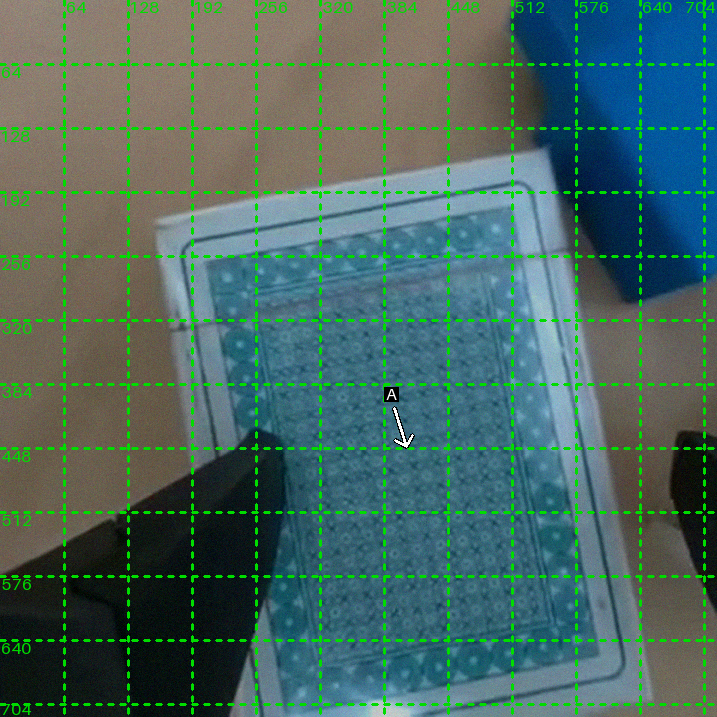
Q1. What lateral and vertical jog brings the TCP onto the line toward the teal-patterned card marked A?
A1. 0.011 meters to the left and 0.004 meters up

